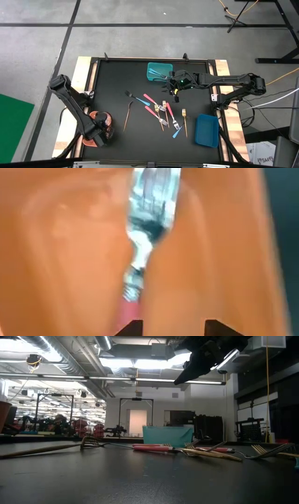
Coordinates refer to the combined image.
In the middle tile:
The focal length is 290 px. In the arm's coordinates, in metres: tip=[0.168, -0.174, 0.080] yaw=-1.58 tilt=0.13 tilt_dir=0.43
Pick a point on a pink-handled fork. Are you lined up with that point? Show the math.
Pink-handled fork: at (145, 224)
Spot straight below the gripper: (169, 280)
Error right in the image ≈ -0.014 m
Error up in the image ≈ 0.038 m
Image right, in the arm's axes = (cos(yaw), sin(yaw)) = (cos(-1.58), sin(-1.58)) = (-0.009, -1.000)
Image up, in the arm's axes = (-sin(yaw), cos(yaw)) = (1.000, -0.009)
Move = error right * image right + error up * image up = -0.014 * (-0.009, -1.000) + 0.038 * (1.000, -0.009) = (0.038, 0.014) m
New position = tip + move = (0.168, -0.174) + (0.038, 0.014) = (0.206, -0.160) m
Distance to move = sqrt(0.038^2 + 0.014^2) = 0.040 m
Lined up (within 0.02 m)? 0.040 >= 0.02, so no
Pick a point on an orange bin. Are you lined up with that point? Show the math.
Orange bin: at (37, 252)
Spot straight below the gripper: (169, 280)
Error right in the image ≈ -0.088 m
Error up in the image ≈ 0.019 m
Image right, in the arm's axes = (cos(yaw), sin(yaw)) = (cos(-1.58), sin(-1.58)) = (-0.009, -1.000)
Image up, in the arm's axes = (-sin(yaw), cos(yaw)) = (1.000, -0.009)
Move = error right * image right + error up * image up = -0.088 * (-0.009, -1.000) + 0.019 * (1.000, -0.009) = (0.020, 0.088) m
New position = tip + move = (0.168, -0.174) + (0.020, 0.088) = (0.188, -0.086) m
Distance to move = sqrt(0.020^2 + 0.088^2) = 0.090 m
Lined up (within 0.02 m)? 0.090 >= 0.02, so no
